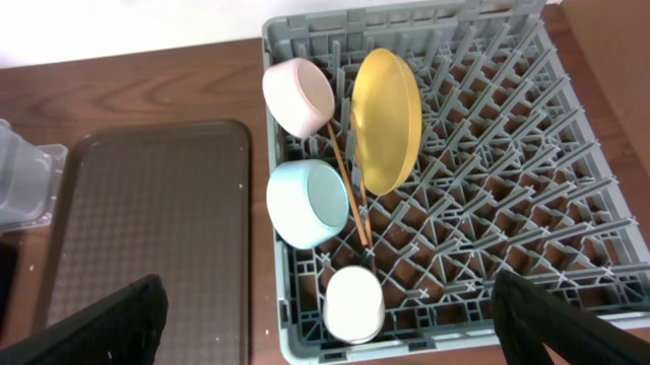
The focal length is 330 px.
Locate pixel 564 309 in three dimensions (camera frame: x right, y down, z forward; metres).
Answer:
(0.051, 0.027, 0.069)

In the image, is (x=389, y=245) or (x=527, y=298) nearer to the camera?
(x=527, y=298)

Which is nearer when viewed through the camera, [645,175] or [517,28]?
[645,175]

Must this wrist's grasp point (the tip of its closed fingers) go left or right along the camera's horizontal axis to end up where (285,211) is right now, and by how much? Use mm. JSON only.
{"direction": "left", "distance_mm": 42}

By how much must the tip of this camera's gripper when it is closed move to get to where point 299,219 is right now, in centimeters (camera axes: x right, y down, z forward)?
(-2.6, 1.0, 28.9)

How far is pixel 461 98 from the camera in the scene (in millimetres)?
553

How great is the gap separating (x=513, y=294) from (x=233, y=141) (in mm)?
510

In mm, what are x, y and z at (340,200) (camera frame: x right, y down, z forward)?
(25, 25, 430)

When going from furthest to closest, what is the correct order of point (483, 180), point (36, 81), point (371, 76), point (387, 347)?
point (36, 81)
point (483, 180)
point (371, 76)
point (387, 347)

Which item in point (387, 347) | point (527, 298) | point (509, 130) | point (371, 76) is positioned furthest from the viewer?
point (509, 130)

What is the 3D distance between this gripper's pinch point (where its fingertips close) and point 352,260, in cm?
38.9

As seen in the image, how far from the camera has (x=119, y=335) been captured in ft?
0.249

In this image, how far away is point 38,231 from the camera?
501mm

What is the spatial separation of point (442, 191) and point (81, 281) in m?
0.542

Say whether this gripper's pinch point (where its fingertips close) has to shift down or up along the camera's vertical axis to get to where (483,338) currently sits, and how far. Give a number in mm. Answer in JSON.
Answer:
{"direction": "down", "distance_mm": 134}

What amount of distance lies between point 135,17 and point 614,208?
80.2cm

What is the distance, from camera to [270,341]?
1.436ft

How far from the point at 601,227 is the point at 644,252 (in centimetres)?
5.2

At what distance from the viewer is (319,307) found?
0.440m

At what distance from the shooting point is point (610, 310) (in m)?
0.418

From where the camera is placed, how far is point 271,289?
0.460m

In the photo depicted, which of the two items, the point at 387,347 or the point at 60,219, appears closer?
the point at 387,347

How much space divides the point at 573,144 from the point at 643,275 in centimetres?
19.9

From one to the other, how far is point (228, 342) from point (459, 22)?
1.988ft

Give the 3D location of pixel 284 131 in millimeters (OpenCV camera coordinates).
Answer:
(-57, -77, 514)

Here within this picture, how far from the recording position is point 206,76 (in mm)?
597

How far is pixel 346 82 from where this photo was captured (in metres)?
0.568
